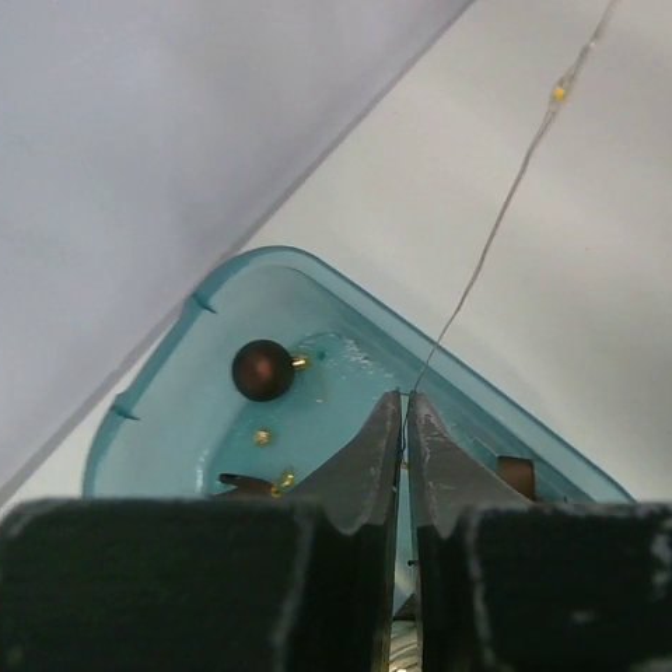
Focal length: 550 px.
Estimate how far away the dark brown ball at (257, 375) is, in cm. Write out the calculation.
Physical span ~ 4.5 cm
Endpoints: (241, 392), (285, 349)
Span in the image = sqrt((285 - 241)**2 + (392 - 349)**2) = 62 px
Depth = focal length * physical span / span in the image = 550 * 4.5 / 62 = 39.9 cm
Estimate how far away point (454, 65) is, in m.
0.46
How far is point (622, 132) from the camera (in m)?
0.39
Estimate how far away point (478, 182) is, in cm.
42.2
